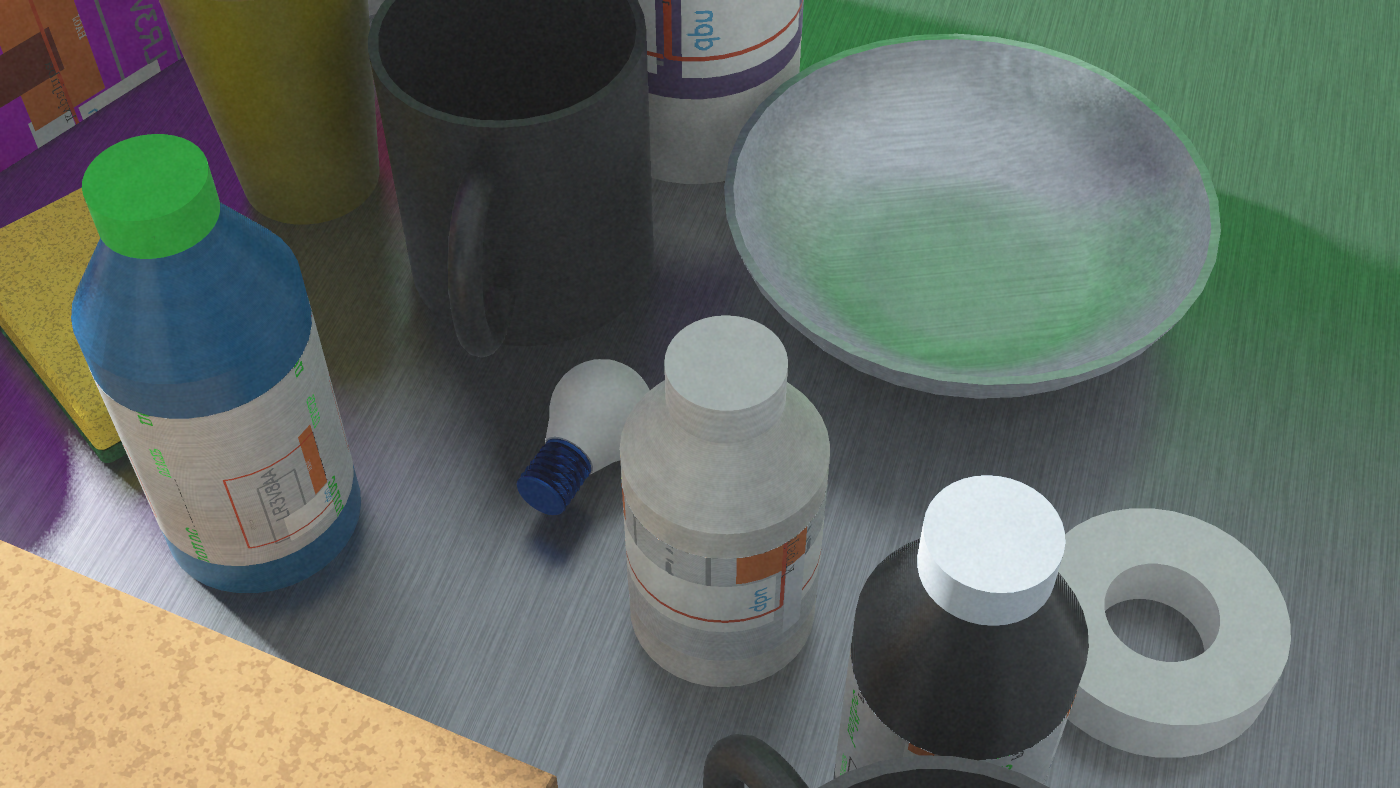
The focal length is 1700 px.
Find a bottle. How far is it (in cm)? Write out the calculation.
Location: (212, 372)
Edge pixels: (106, 406), (313, 317)
Span in the image = sqrt((313 - 106)^2 + (406 - 317)^2) = 225 px
Actual span ≈ 5.8 cm
Depth = focal length * actual span / span in the image = 1700 * 5.8 / 225 = 43.8 cm
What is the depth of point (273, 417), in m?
0.451
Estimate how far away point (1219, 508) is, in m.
0.522
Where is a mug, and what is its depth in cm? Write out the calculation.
Location: (519, 171)
Edge pixels: (394, 180), (650, 171)
Span in the image = sqrt((650 - 394)^2 + (180 - 171)^2) = 256 px
Actual span ≈ 8.0 cm
Depth = focal length * actual span / span in the image = 1700 * 8.0 / 256 = 53.1 cm
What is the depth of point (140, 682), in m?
0.431
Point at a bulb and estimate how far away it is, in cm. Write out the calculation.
Location: (581, 431)
Edge pixels: (548, 513), (614, 361)
Span in the image = sqrt((614 - 548)^2 + (513 - 361)^2) = 166 px
Actual span ≈ 5.0 cm
Depth = focal length * actual span / span in the image = 1700 * 5.0 / 166 = 51.2 cm
